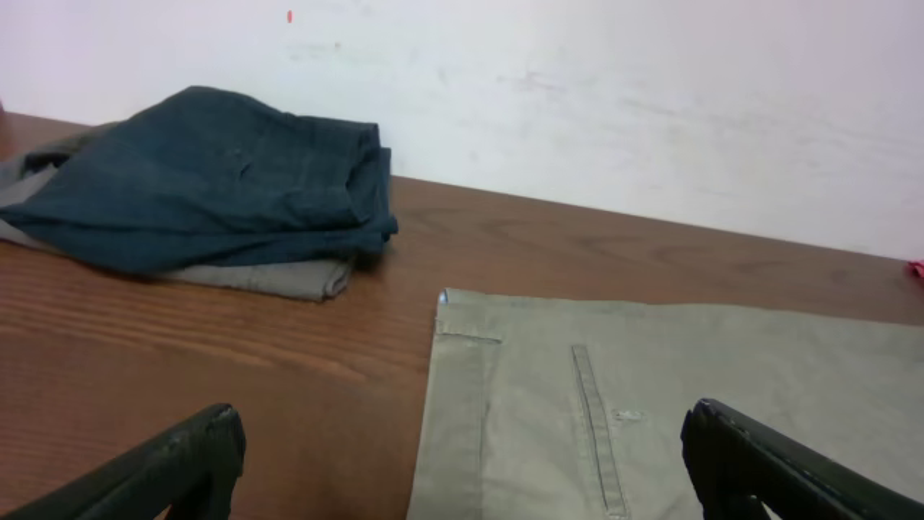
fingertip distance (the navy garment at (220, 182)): 402 mm
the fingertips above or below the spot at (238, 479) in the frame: above
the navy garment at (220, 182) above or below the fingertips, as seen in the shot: above
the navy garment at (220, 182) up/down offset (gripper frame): 48 mm down
